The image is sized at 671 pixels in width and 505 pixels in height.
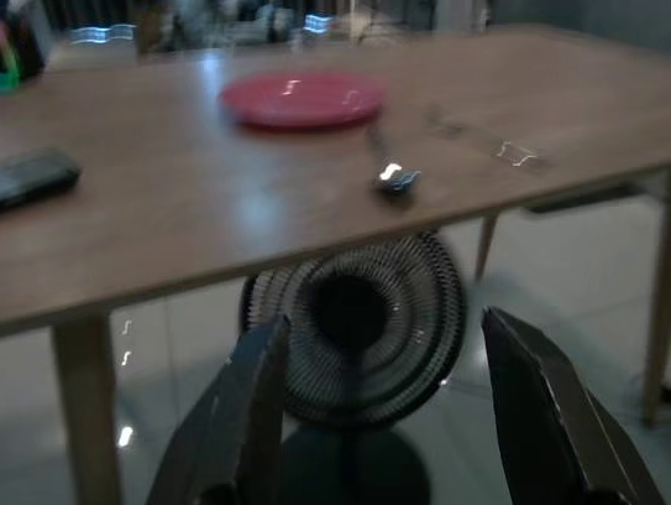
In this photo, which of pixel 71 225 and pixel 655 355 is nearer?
pixel 71 225

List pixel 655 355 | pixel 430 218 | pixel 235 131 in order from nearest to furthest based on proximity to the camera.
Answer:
pixel 430 218, pixel 235 131, pixel 655 355

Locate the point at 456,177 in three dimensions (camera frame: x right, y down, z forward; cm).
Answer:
(10.9, -6.7, 45.5)

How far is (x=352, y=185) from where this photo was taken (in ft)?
1.45

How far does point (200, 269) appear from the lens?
0.34 m

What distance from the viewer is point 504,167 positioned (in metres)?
0.47

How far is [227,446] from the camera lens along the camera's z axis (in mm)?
69

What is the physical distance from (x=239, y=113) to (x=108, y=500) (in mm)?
430

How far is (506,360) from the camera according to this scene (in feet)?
0.30

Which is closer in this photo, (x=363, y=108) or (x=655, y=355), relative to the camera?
(x=363, y=108)

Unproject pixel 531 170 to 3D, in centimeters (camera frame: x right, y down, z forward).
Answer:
(18.0, -7.6, 46.4)

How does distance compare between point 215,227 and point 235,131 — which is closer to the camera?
point 215,227

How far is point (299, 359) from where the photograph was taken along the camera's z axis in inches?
26.06

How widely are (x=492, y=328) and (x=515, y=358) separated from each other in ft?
0.05

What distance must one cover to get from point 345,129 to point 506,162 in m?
0.18

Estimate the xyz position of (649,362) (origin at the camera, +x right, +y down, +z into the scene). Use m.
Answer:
(0.590, 0.205, 0.936)

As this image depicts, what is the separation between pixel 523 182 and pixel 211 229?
0.880ft

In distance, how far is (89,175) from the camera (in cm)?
45.8

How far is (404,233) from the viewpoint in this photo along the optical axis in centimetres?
39.5

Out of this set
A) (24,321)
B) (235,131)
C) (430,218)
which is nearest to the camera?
(24,321)

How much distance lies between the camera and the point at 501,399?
0.304 ft

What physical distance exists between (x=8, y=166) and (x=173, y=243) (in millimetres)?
188

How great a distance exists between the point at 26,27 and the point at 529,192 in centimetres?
69.2
